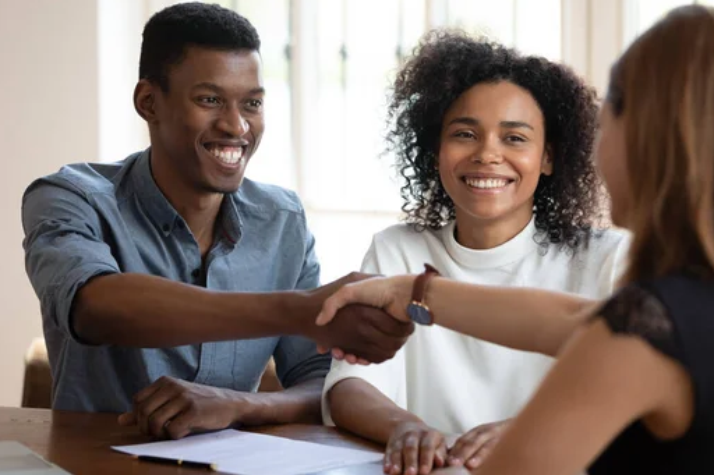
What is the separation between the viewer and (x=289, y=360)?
109 inches

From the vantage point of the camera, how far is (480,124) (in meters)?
2.76

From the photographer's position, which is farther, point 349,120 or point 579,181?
point 349,120

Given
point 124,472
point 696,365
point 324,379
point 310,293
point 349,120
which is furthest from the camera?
point 349,120

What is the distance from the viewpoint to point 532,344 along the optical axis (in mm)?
1857

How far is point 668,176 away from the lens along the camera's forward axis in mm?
1329

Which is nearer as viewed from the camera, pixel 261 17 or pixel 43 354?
pixel 43 354

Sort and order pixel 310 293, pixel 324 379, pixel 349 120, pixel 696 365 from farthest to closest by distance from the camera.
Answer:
pixel 349 120
pixel 324 379
pixel 310 293
pixel 696 365

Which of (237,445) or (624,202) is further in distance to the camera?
(237,445)

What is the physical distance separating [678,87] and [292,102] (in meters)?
3.80

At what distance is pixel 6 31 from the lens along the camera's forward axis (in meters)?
4.73

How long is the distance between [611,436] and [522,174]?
151cm

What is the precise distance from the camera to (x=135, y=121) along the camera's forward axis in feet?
16.4

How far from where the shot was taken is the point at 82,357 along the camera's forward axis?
2.62m

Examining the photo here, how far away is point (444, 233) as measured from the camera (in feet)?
9.18

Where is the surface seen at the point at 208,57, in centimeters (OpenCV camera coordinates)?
(-34, -41, 275)

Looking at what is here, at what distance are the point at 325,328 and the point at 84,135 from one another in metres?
2.71

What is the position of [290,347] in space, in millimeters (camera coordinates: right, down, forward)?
(-150, 250, 2759)

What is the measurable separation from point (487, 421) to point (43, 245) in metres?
0.98

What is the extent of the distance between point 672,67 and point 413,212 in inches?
62.6

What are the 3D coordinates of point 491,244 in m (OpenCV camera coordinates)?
(0.30, 0.02, 2.72)

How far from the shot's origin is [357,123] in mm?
5053

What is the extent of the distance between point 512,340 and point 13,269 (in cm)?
332
